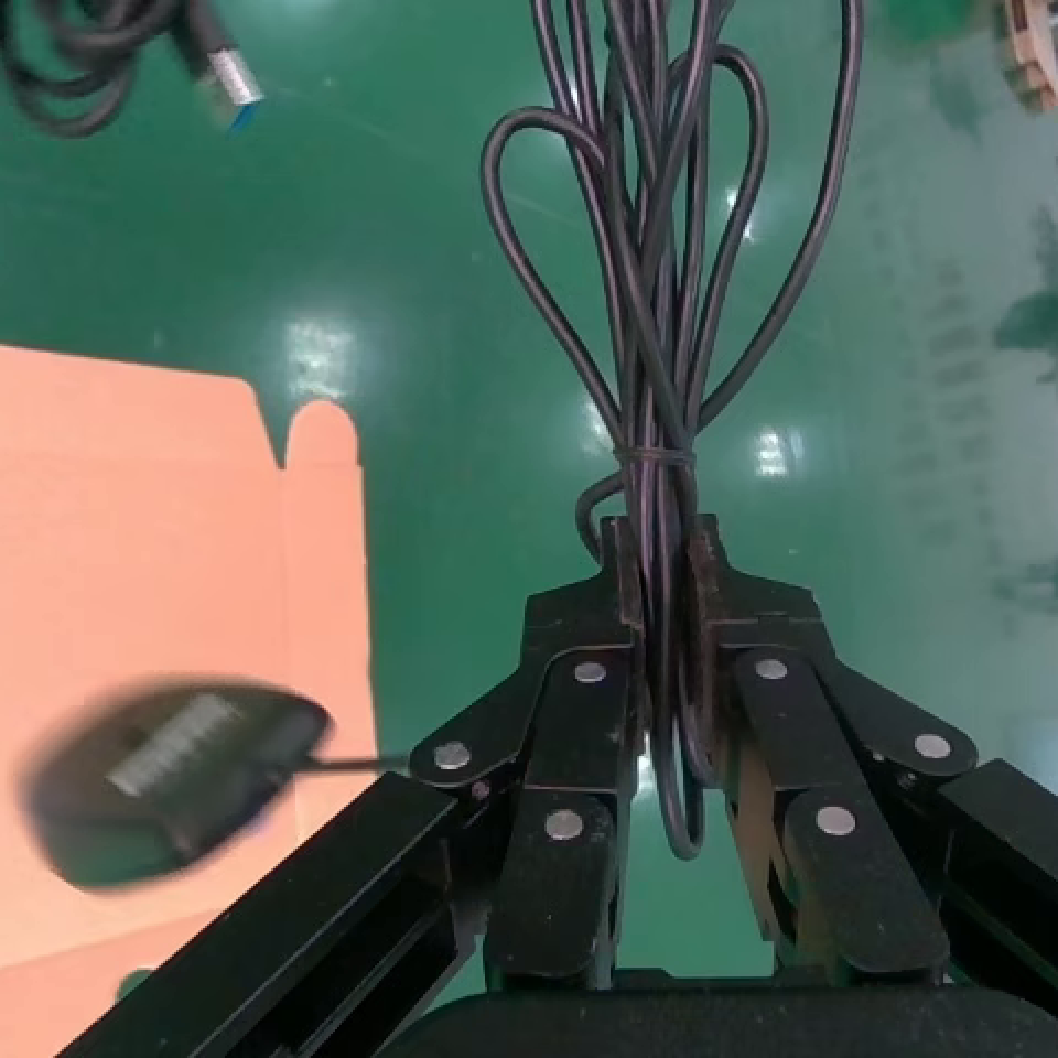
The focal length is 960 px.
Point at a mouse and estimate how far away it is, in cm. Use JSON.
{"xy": [166, 774], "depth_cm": 45.5}
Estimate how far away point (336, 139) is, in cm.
67.3
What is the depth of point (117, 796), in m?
0.438
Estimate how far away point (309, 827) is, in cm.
50.8
